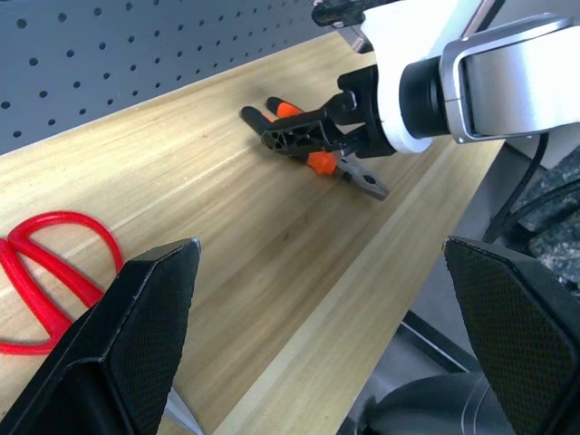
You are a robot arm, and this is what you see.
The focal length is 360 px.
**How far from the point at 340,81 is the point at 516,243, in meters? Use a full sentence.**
The segment joining the point at 516,243 and the point at 340,81 has a length of 1.44 meters.

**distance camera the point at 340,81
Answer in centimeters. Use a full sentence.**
The distance from the camera to the point at 340,81 is 24 centimeters.

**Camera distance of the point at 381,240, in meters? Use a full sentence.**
The distance between the lens and the point at 381,240 is 0.30 meters.

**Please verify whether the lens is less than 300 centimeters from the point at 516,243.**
Yes.

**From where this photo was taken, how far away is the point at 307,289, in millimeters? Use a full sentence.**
The point at 307,289 lies at roughly 254 millimeters from the camera.

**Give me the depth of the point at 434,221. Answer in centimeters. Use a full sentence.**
Relative to the camera, the point at 434,221 sits at a depth of 33 centimeters.

